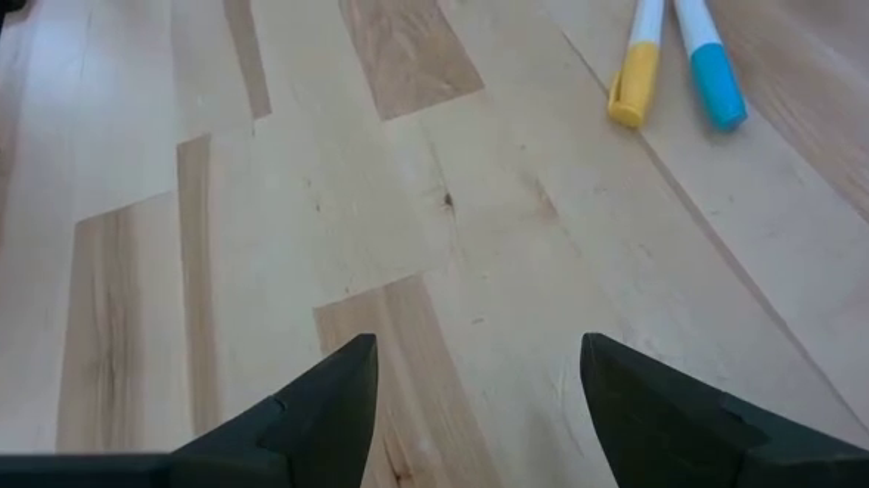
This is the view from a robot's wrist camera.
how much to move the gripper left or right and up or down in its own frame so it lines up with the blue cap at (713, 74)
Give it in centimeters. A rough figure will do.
9 cm to the right / 6 cm up

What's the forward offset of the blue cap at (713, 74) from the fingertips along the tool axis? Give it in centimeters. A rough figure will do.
around 10 cm

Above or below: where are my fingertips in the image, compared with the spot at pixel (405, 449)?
above

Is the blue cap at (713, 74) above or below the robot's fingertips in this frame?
above

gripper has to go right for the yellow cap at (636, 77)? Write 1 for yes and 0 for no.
1

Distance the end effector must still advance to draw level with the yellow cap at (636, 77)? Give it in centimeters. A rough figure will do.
around 10 cm

